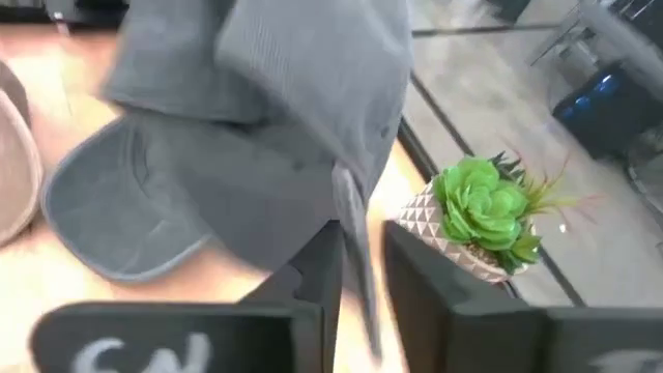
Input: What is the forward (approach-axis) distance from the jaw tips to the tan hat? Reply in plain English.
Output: Ignoring sideways offset, the tan hat is ahead of the fingertips along the tool axis by 22.3cm.
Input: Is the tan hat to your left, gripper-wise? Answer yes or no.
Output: Yes.
